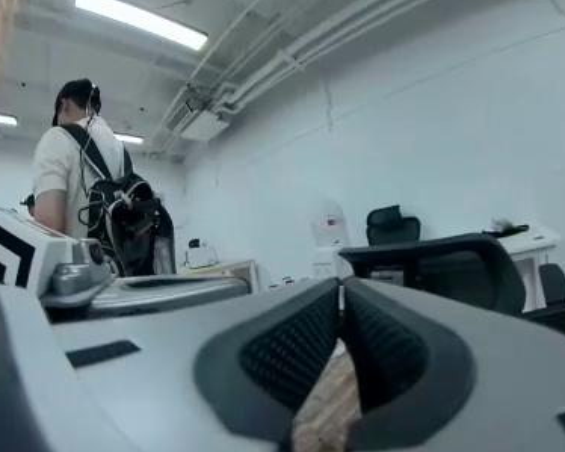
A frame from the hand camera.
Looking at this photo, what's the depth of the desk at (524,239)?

about 2.8 feet

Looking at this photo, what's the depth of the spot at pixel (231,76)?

about 8.8 feet

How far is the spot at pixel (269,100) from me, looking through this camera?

about 9.6 feet

